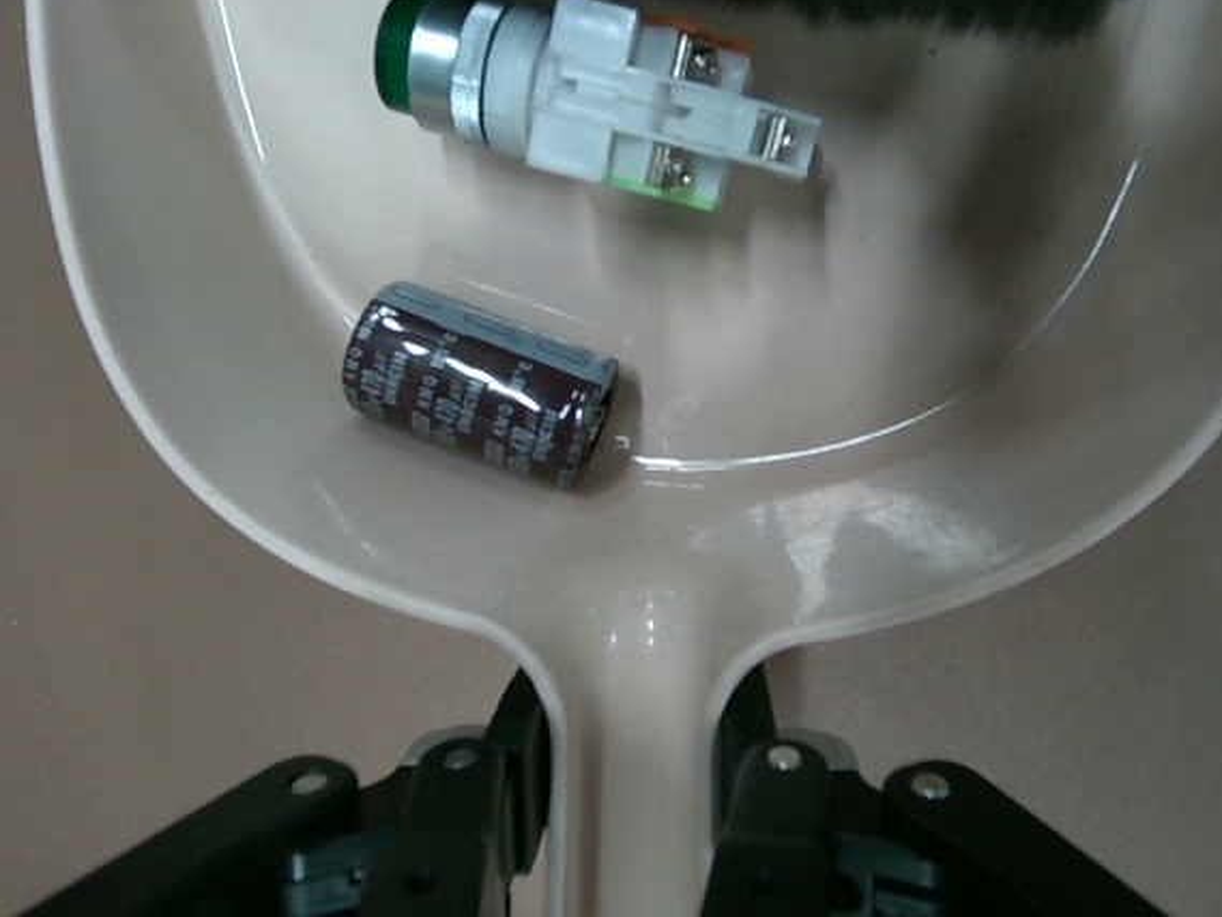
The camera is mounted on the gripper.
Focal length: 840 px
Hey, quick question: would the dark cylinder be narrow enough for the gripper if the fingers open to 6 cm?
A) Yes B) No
A) Yes
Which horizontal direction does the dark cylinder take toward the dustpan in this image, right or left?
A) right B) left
A) right
